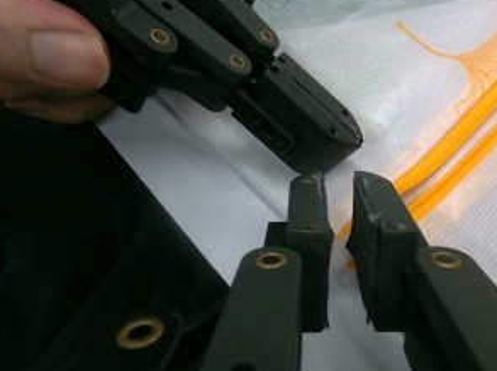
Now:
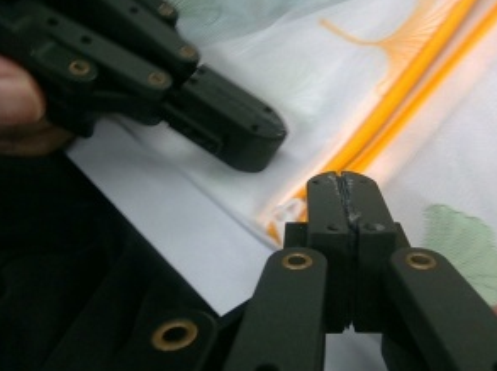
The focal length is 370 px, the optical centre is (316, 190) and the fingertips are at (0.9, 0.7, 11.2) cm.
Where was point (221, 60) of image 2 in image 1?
[288, 49]
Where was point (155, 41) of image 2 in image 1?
[236, 19]
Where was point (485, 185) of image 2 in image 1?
out of view
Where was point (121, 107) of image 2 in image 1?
[191, 87]
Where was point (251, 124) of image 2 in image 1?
[330, 126]
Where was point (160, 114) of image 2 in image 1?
[229, 100]
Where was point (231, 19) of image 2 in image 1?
[295, 7]
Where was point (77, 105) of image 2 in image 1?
[145, 78]
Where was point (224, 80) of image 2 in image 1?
[305, 73]
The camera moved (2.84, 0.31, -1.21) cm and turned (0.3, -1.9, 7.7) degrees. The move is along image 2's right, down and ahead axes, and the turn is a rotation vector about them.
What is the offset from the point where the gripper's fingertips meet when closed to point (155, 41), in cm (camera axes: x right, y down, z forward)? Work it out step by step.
Match in image 1: (236, 19)
Lens distortion: small
With the camera's turn undone = (236, 19) rotated by (-0.3, 1.9, -7.7) degrees = (227, 34)
Disparity in x = 227 - 155 = 72 px
Pixels from centre = 227 - 316 = -89 px
Depth = (focal length * move right - pixels from centre * move ahead) / disparity = (370 * 2.84 - (-89) * (-1.21)) / 72 = (1050.8 - 107.69) / 72 = 943.11 / 72 = 13.1 cm
Right of the camera = (x - centre x) * depth / focal length = (155 - 316) * 13.1 / 370 = -5.7 cm
Down from the camera = (y - centre y) * depth / focal length = (41 - 190) * 13.1 / 370 = -5.3 cm
Offset = (right, down, depth) - fingertips = (-5.7, -5.3, 13.1) - (0.9, 0.7, 11.2) = (-6.6, -6.0, 1.9) cm
Would closing now pinch that exact spot? no
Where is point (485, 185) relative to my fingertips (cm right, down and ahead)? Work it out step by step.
Match in image 1: out of view, so can't triangulate
Depth ~ 12.2 cm
Right of the camera = (x - centre x) * depth / focal length = (485 - 316) * 12.2 / 370 = 5.6 cm
Down from the camera = (y - centre y) * depth / focal length = (185 - 190) * 12.2 / 370 = -0.2 cm
Offset = (right, down, depth) - fingertips = (5.6, -0.2, 12.2) - (0.9, 0.7, 11.2) = (4.7, -0.9, 1.0) cm
Would closing now pinch that exact spot? maybe
